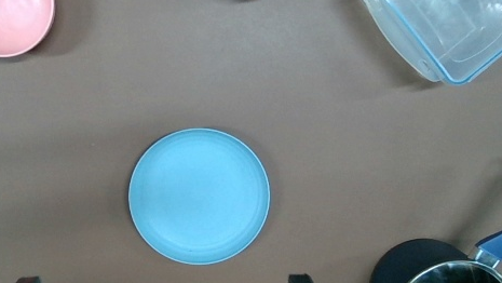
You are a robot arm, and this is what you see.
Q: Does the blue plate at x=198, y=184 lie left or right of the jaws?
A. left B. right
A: B
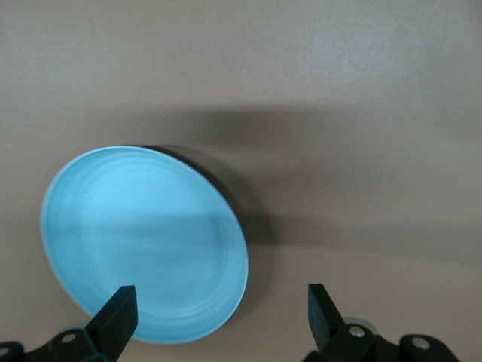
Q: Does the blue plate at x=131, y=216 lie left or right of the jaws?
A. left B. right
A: A
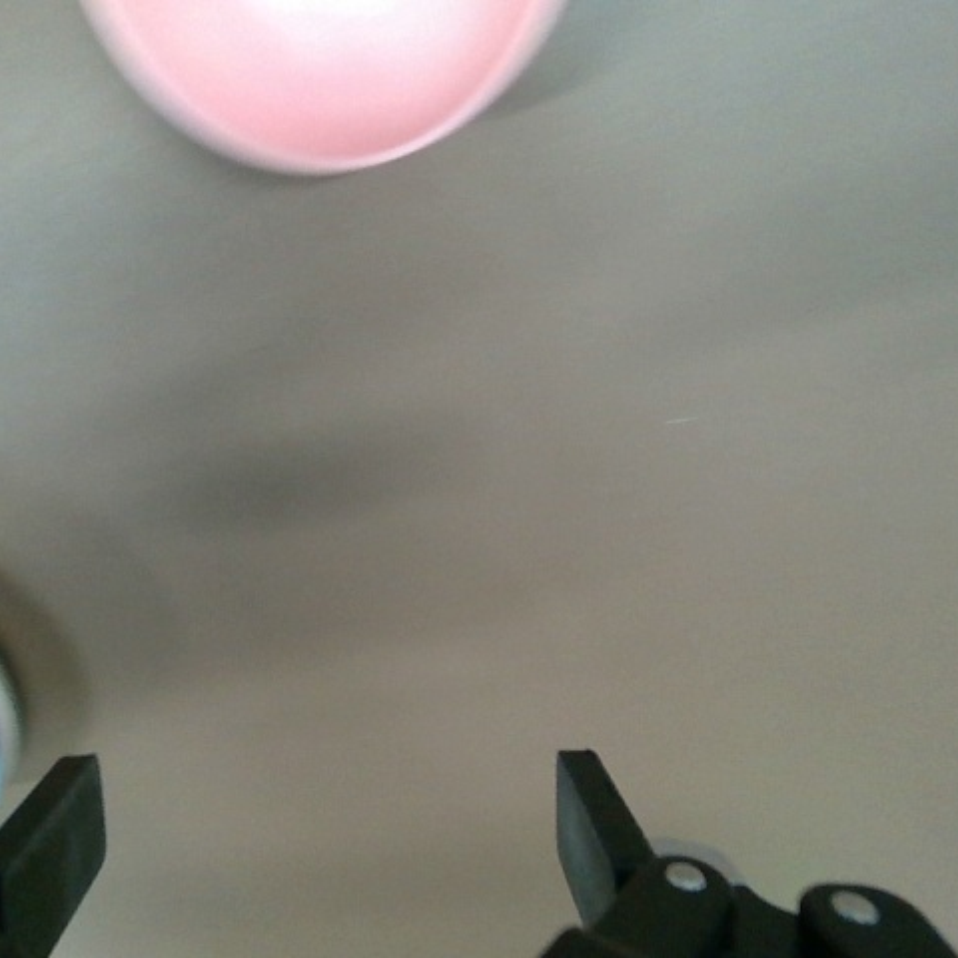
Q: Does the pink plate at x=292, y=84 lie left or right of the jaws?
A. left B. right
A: A
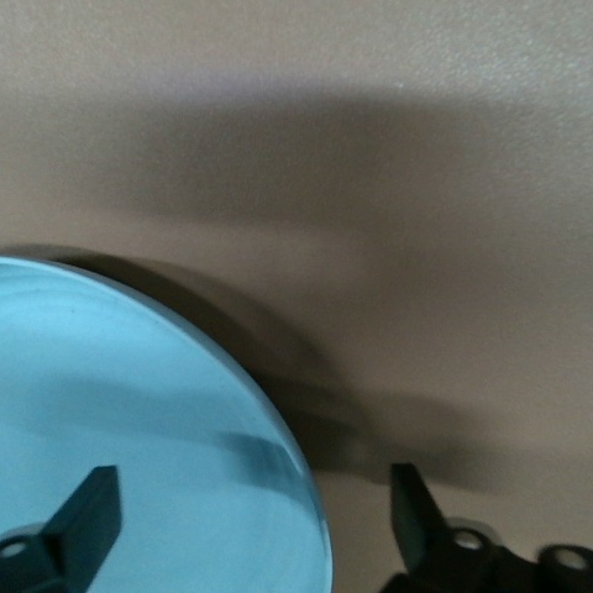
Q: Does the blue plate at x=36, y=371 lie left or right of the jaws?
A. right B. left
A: B
